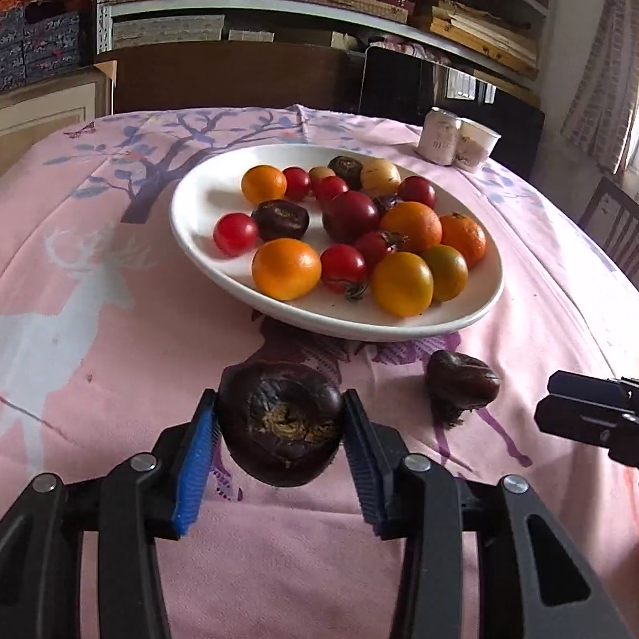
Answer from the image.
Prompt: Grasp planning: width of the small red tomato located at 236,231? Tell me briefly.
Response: The small red tomato located at 236,231: about 3.0 centimeters.

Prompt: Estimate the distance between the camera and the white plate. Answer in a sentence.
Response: The camera is 25.9 centimeters from the white plate.

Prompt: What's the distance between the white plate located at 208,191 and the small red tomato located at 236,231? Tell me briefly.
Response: Roughly 7.3 centimeters in a straight line.

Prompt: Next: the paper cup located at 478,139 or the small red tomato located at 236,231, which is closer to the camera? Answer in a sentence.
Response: That would be the small red tomato.

